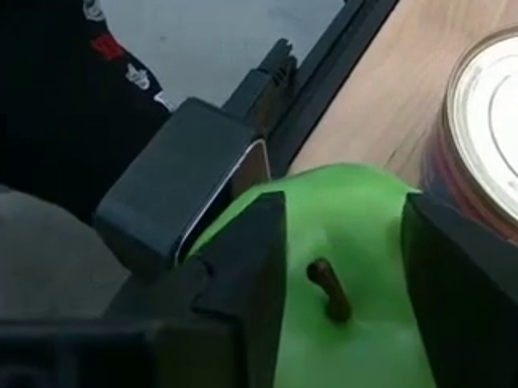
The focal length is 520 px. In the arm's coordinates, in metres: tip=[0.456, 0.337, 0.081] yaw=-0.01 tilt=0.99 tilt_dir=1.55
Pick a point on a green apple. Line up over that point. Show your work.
Green apple: pixel (350, 353)
Going straight down, the gripper lands at: (340, 209)
Gap right in the picture ≈ 0.001 m
Gap up in the picture ≈ -0.027 m
Picture right, in the arm's axes = (cos(yaw), sin(yaw)) = (cos(-0.01), sin(-0.01)) = (1.000, -0.010)
Picture up, in the arm's axes = (-sin(yaw), cos(yaw)) = (0.010, 1.000)
Move = gap right × picture right + gap up × picture up = 0.001 × (1.000, -0.010) + (-0.027) × (0.010, 1.000) = (0.001, -0.027) m
New position = tip + move = (0.456, 0.337) + (0.001, -0.027) = (0.457, 0.310) m
Length of the move = √(0.001² + (-0.027)²) = 0.027 m
Lined up already (within 0.02 m)? 0.027 ≥ 0.02, so no
